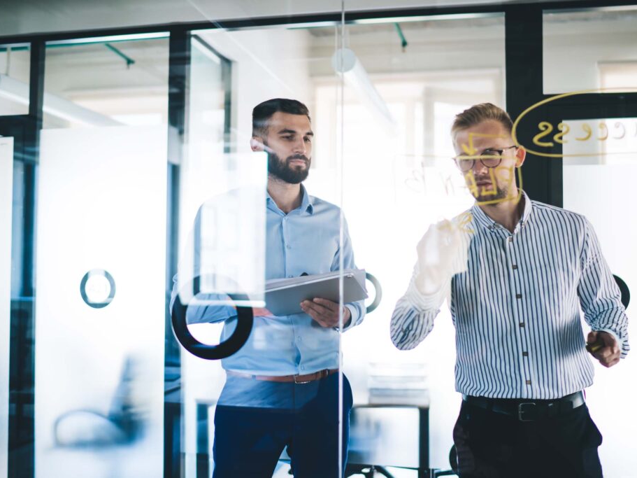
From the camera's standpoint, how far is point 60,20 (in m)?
2.46

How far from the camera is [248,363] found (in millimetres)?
2161

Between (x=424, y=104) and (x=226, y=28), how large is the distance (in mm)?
851

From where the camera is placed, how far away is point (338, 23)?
2.12m

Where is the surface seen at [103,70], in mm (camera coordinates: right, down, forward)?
(-894, -702, 2405)

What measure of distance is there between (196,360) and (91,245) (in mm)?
658

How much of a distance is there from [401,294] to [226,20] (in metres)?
1.27

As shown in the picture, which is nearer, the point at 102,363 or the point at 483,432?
the point at 483,432

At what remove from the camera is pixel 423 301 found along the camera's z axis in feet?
6.53

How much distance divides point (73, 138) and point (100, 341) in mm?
849

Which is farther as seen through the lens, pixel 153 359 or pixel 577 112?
pixel 153 359

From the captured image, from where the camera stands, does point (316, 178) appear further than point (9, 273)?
No

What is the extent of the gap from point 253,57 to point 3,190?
1.26 meters

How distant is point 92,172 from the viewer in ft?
7.80

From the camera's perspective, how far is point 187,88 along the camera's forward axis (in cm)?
230

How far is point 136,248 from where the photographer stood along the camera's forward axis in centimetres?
233

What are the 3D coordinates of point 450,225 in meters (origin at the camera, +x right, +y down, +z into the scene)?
(0.46, -0.05, 1.98)

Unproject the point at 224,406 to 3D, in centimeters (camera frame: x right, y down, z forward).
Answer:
(-36, 63, 218)

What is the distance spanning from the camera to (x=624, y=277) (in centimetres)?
189

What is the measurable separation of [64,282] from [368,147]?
1.38 metres

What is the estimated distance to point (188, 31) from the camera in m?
2.31
